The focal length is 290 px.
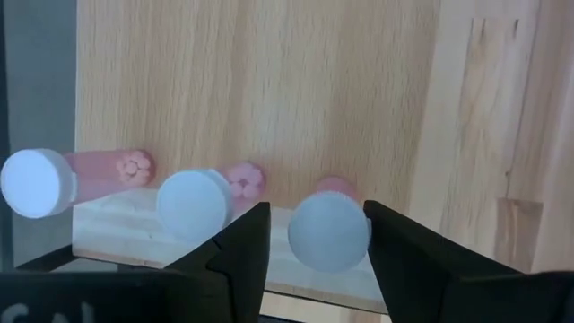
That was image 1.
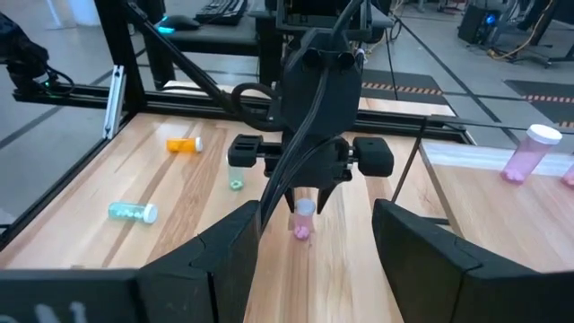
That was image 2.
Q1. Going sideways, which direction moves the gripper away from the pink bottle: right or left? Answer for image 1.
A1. Right.

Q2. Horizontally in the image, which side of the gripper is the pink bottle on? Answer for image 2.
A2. Right.

